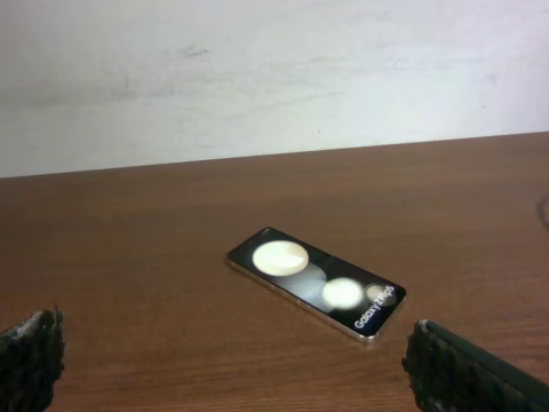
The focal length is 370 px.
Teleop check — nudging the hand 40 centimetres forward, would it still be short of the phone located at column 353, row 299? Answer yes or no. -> No
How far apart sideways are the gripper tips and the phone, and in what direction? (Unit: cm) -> To be in line with the phone, the fingertips should slide 9.8 centimetres right.
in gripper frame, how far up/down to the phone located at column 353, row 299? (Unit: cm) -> The TCP, moving up or down in the tool frame to center on the phone located at column 353, row 299, needs to go 14.3 centimetres down.
